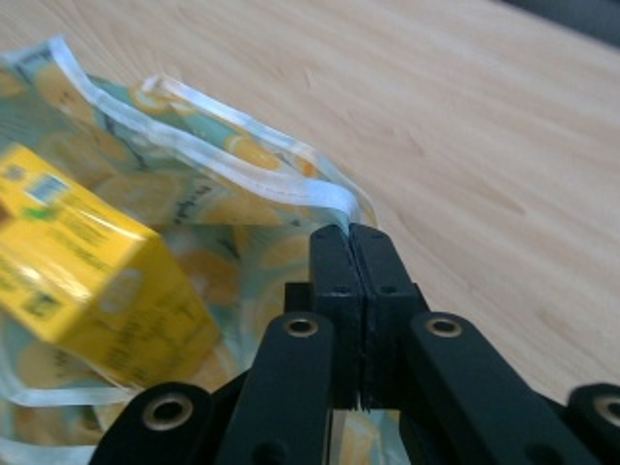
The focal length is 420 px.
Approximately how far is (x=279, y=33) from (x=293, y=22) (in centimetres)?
1.9

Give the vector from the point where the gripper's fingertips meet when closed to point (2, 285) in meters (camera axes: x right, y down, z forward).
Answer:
(-0.093, 0.008, 0.002)

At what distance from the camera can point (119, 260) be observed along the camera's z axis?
4.64 inches

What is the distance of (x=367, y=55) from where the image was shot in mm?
326

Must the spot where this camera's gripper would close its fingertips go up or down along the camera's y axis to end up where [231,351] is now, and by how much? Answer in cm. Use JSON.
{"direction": "down", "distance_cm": 5.1}

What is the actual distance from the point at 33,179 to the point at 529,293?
231 millimetres

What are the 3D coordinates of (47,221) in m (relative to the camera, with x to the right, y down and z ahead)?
(-0.077, -0.003, 0.123)

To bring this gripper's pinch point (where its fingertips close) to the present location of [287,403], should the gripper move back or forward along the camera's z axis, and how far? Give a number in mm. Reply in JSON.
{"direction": "back", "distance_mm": 59}

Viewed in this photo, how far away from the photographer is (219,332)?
0.664 feet

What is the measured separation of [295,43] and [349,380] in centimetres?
31.1

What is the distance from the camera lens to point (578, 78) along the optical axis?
0.31m

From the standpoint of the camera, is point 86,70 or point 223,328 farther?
point 86,70

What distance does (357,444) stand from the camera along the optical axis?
0.595ft

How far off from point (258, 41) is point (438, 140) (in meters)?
0.17

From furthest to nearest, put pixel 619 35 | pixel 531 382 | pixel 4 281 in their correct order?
pixel 619 35
pixel 531 382
pixel 4 281

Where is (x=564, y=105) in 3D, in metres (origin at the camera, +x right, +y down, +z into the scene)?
(0.180, -0.090, 0.296)

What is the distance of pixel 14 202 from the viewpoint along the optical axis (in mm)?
127

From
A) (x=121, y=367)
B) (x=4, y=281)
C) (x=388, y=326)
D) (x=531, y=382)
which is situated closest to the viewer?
(x=388, y=326)

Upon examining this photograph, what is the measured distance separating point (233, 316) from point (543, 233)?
182 millimetres

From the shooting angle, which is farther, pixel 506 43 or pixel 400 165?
pixel 506 43

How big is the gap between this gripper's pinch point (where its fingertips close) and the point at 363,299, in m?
0.03

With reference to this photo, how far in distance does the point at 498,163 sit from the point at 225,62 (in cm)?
21.2

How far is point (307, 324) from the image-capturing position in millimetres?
72

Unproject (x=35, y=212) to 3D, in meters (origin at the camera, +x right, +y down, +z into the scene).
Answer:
(-0.082, -0.006, 0.125)

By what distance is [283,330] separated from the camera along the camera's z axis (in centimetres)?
6.9

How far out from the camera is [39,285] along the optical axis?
0.11 metres
